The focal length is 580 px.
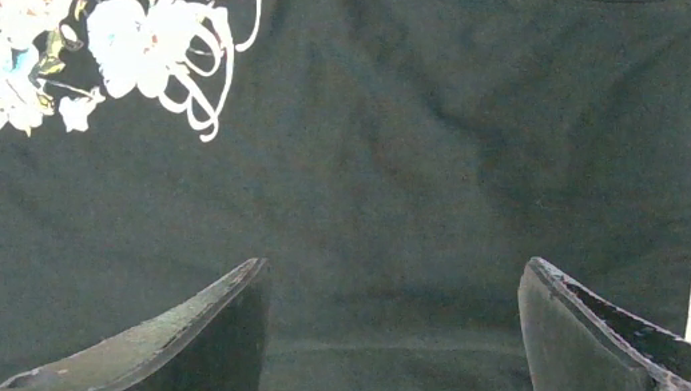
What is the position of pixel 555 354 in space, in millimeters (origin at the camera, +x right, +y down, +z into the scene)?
(42, 31, 110)

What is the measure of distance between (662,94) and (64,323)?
0.309 m

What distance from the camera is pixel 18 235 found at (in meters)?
0.332

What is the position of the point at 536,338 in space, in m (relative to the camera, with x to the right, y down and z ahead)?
(0.043, 0.032, 0.125)

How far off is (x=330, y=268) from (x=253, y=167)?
0.061 meters

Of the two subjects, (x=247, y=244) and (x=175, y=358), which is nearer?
(x=175, y=358)

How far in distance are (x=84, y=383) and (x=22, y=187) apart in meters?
0.295

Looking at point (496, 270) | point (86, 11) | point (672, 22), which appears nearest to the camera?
point (672, 22)

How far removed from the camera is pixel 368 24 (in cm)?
25.4

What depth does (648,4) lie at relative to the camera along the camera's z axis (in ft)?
0.652

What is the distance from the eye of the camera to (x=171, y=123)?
0.968 ft

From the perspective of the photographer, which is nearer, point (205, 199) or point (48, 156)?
point (205, 199)

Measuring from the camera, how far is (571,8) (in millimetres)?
216

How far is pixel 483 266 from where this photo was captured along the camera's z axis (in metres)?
0.235

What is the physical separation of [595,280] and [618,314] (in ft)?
0.425

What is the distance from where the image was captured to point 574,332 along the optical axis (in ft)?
0.322

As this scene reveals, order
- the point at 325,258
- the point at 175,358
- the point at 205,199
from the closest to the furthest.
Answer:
the point at 175,358
the point at 325,258
the point at 205,199

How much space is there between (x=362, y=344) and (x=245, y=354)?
0.136 m

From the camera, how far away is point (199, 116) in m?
0.289

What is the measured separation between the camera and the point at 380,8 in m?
0.252

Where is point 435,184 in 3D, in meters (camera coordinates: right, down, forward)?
(0.038, -0.004, 0.243)

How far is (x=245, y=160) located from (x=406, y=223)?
0.084 metres

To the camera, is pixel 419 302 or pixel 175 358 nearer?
pixel 175 358
